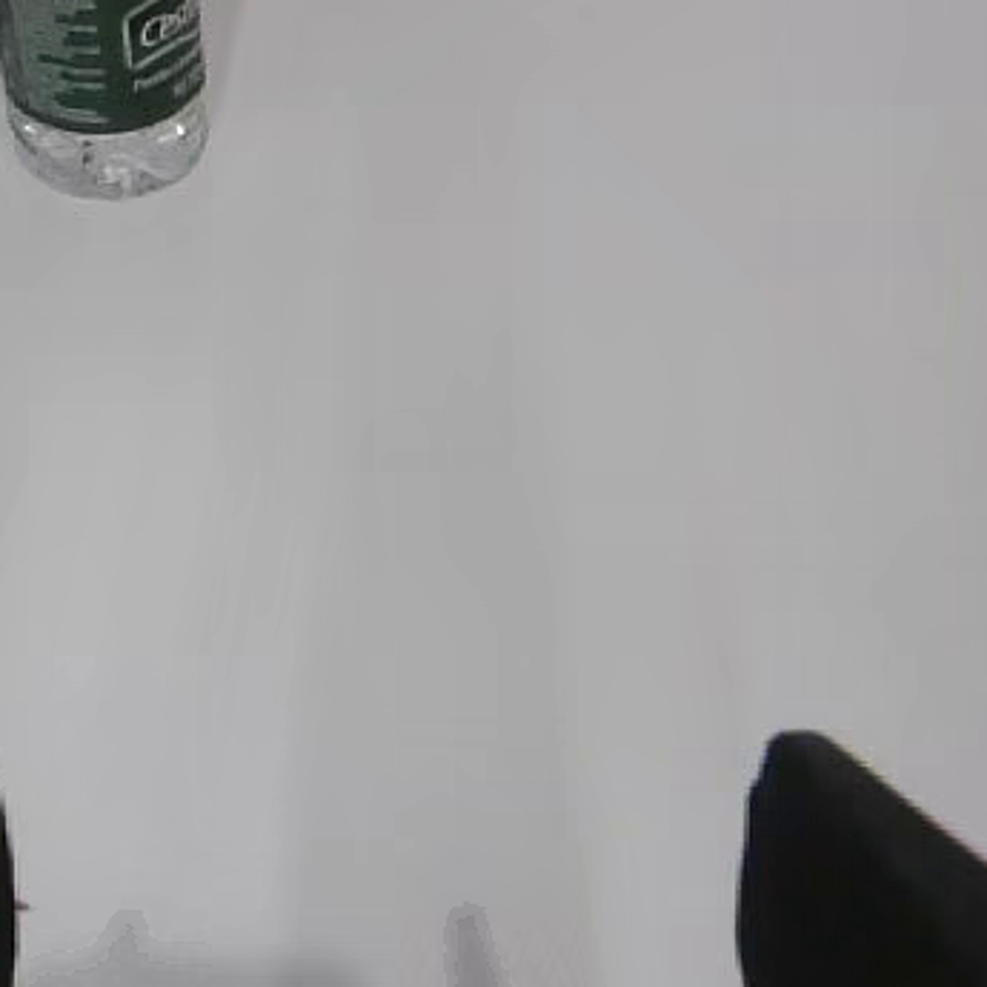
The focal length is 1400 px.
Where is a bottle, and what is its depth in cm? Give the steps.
Position in the image: (92, 1)
Edge pixels: (4, 64), (201, 49)
Apparent size = √((201 - 4)² + (64 - 49)²) = 198 px
Real size ≈ 5.3 cm
Distance = focal length × real size / apparent size = 1400 × 5.3 / 198 = 37.5 cm
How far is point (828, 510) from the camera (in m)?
0.359
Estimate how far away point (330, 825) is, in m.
0.308
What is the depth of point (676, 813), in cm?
31.2
